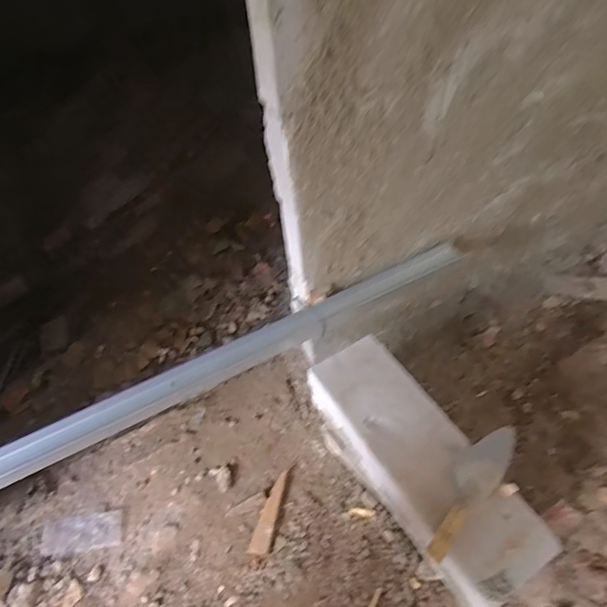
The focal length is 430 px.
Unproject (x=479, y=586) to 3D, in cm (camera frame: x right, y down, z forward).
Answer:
(32.4, 52.1, 79.8)

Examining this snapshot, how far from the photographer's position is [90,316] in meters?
1.498

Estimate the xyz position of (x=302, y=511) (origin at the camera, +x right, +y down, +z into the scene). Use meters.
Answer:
(-0.002, 0.524, 1.093)

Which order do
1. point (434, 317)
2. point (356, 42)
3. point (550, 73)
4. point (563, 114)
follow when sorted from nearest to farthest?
point (356, 42) < point (550, 73) < point (563, 114) < point (434, 317)

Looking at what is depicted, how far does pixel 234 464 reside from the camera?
1.176m

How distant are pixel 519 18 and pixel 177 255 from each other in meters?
1.309

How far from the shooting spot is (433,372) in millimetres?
1299

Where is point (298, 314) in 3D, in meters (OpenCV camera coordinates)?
(-0.012, 0.025, 1.049)

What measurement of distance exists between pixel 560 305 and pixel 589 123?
22.67 inches

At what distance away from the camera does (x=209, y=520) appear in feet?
3.614

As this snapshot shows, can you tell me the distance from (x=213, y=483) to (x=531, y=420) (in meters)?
0.880

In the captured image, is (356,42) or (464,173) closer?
(356,42)

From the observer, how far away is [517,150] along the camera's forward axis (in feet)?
3.493

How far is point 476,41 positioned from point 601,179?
0.854 meters

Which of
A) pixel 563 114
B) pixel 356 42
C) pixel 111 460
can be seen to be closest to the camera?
pixel 356 42

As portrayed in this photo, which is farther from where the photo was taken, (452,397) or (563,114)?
(452,397)

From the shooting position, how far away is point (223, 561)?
1.043 metres

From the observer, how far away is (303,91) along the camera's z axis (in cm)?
69.1

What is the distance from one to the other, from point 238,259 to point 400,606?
1.203 m

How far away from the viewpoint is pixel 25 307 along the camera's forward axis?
171.1cm

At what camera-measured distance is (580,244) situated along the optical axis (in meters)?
1.543

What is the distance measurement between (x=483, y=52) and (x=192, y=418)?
112.8cm

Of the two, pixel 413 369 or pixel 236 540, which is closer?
pixel 236 540
